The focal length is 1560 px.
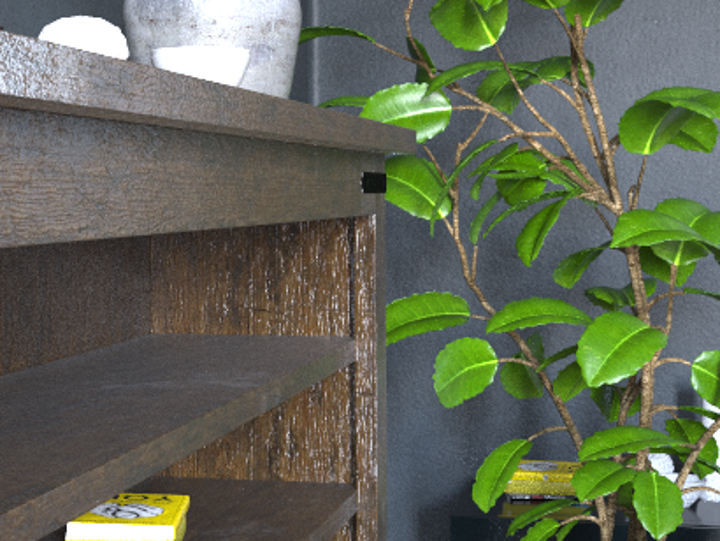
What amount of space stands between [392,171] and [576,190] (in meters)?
0.50

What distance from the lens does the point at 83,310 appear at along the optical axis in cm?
222

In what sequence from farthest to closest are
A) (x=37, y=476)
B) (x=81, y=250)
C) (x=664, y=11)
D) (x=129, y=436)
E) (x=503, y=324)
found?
(x=664, y=11) → (x=503, y=324) → (x=81, y=250) → (x=129, y=436) → (x=37, y=476)

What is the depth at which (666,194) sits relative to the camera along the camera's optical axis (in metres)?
3.72

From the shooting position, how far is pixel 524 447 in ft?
9.44

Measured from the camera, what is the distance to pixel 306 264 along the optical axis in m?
2.46

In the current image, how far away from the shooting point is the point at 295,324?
2.47 metres

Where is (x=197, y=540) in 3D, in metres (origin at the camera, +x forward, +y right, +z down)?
(2.07, -0.22, 0.36)

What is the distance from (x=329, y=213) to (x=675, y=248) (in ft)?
2.76

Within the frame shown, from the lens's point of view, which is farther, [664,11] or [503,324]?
[664,11]

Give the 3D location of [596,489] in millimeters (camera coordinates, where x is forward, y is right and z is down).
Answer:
(2571, 382, 354)

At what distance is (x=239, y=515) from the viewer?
2223mm

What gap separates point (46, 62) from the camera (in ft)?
3.19

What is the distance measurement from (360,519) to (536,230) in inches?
22.1

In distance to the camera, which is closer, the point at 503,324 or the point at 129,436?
the point at 129,436

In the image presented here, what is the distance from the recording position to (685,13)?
12.1 ft

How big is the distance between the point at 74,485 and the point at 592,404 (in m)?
2.66

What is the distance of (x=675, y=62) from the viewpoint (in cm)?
370

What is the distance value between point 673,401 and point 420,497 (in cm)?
66

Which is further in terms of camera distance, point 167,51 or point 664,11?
point 664,11

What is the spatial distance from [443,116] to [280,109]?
119 centimetres

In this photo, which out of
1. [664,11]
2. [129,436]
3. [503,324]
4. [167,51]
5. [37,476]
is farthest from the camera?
[664,11]

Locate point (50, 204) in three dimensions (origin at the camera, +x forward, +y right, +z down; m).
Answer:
(1.10, -0.22, -0.05)
